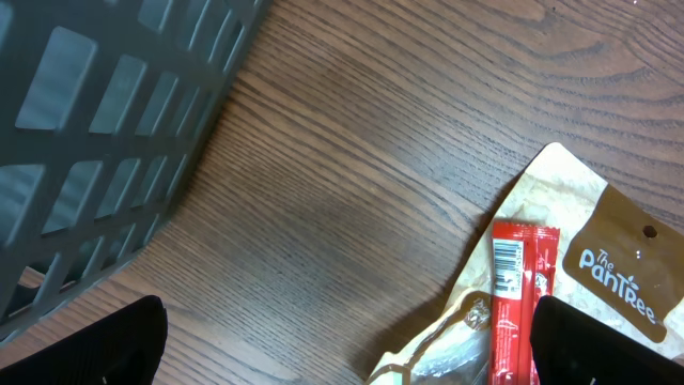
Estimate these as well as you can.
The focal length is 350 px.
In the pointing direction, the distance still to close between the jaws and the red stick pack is 0.09 metres.
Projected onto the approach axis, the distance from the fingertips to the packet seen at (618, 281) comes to 0.08 metres.
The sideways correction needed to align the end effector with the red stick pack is 0.10 metres right.
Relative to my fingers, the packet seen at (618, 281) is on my right.
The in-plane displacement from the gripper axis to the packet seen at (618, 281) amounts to 0.16 metres right and 0.06 metres down.
